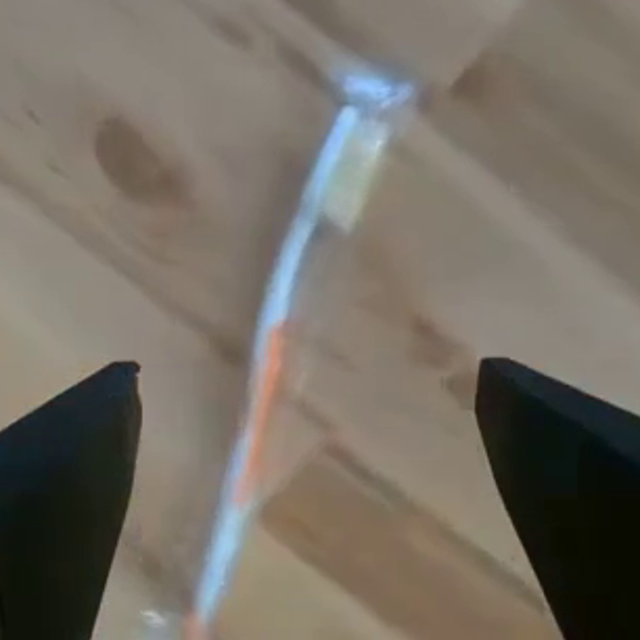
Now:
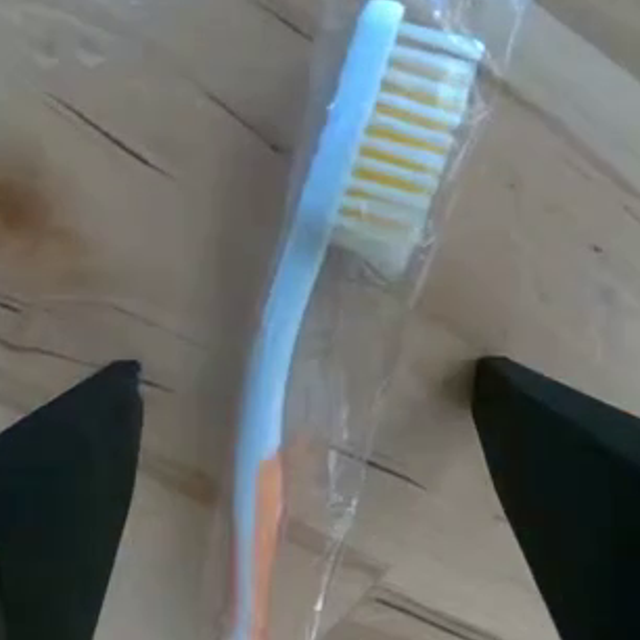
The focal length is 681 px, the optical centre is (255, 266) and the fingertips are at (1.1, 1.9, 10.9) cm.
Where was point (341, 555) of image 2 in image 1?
[302, 406]
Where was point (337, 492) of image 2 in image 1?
[306, 366]
